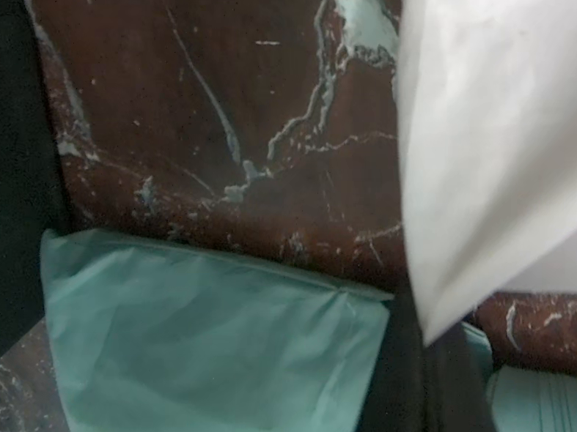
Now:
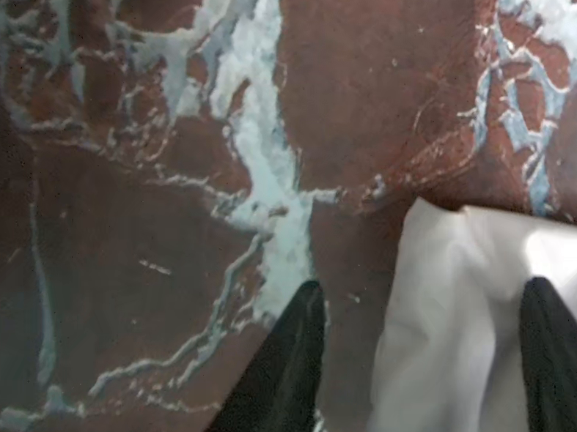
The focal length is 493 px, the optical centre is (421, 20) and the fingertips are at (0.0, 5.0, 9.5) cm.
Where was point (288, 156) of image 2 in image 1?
out of view
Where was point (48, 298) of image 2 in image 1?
[214, 97]
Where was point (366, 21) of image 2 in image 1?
out of view
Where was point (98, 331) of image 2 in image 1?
[253, 109]
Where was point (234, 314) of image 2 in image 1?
[334, 57]
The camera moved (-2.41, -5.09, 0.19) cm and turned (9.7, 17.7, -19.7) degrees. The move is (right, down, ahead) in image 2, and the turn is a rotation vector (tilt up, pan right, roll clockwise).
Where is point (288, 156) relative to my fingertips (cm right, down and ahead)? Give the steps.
Match in image 1: out of view, so can't triangulate
Depth ≈ 11.3 cm
Right of the camera ≈ -3.1 cm
Down from the camera ≈ 2.9 cm
Offset = (right, down, depth) - fingertips = (-3.1, 2.9, 11.3) - (0.0, 5.0, 9.5) = (-3.1, -2.1, 1.8) cm
Would closing now pinch that exact spot? no
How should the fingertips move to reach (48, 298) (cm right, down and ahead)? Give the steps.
Match in image 1: (214, 97)
Lens distortion: small
With the camera's turn undone = (214, 97) rotated by (-9.7, -17.7, 19.7) degrees = (-44, 86)
Shift in y = 86 - 298 = -212 px
Pixels from centre = 86 - 20 = 66 px
Depth = (focal length × move down - pixels from centre × move ahead) / shift = (493 × (-5.09) - 66 × 0.19) / (-212) = (-2509.37 - 12.54) / (-212) = -2521.91 / (-212) = 11.9 cm
Right of the camera ≈ -9.1 cm
Down from the camera ≈ 6.3 cm
Offset = (right, down, depth) - fingertips = (-9.1, 6.3, 11.9) - (0.0, 5.0, 9.5) = (-9.1, 1.3, 2.4) cm
Would closing now pinch that exact spot? no
